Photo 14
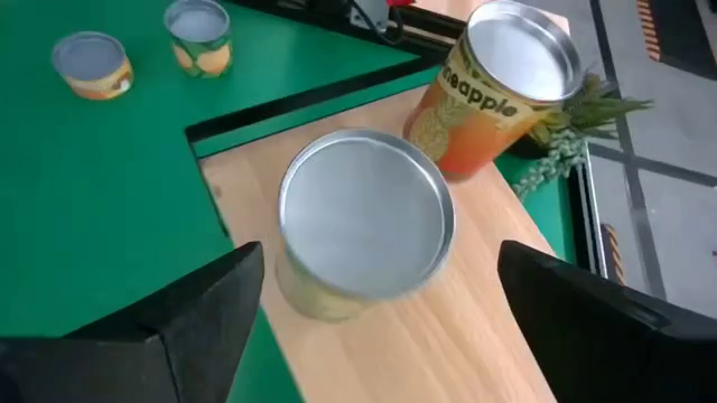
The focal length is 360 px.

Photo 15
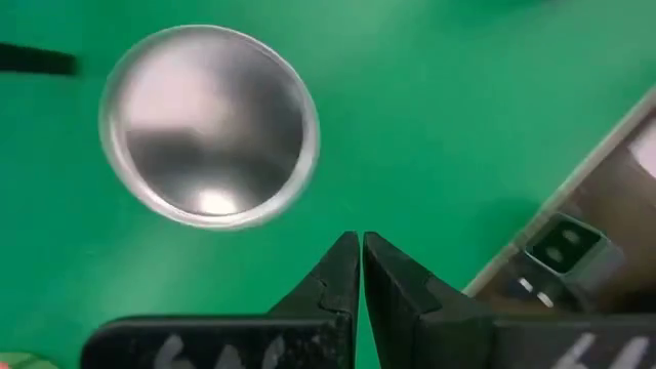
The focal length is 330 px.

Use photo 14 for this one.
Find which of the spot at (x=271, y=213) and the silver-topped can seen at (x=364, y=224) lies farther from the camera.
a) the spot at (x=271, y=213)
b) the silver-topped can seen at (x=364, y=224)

a

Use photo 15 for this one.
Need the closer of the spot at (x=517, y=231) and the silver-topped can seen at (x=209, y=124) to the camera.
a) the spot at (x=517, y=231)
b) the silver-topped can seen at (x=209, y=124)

b

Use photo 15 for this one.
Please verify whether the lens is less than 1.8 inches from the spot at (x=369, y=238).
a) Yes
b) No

b

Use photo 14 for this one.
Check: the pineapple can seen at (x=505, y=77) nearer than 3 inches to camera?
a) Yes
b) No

b

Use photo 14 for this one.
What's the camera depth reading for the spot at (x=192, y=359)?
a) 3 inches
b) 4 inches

a

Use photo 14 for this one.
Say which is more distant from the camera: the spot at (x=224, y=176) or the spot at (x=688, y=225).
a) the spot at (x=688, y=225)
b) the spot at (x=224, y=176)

a

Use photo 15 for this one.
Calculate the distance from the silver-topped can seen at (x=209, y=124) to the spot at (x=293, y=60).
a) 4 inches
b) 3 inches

a

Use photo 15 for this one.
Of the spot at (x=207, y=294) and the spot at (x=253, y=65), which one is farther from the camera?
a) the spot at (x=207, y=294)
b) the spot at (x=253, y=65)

a

